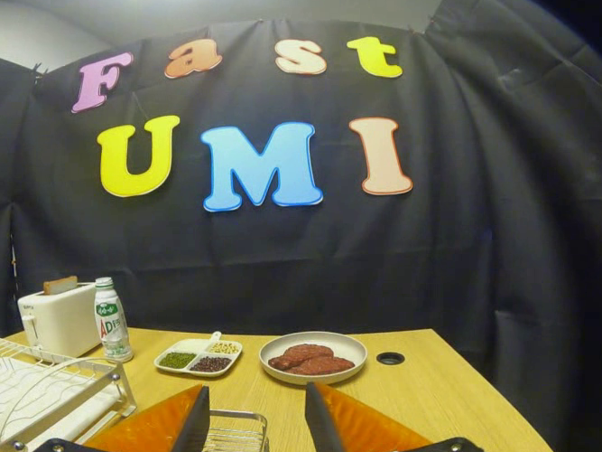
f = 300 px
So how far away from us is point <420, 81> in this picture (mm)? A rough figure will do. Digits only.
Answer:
891
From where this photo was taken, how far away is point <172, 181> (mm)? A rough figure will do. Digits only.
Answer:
826
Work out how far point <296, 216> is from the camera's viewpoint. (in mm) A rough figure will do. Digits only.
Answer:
841
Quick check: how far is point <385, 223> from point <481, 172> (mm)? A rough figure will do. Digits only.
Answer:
392
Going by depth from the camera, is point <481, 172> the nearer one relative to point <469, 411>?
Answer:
No
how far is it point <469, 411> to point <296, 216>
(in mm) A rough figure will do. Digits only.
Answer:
691
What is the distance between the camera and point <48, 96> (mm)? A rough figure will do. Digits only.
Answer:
809
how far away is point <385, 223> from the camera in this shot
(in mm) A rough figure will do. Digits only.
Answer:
848
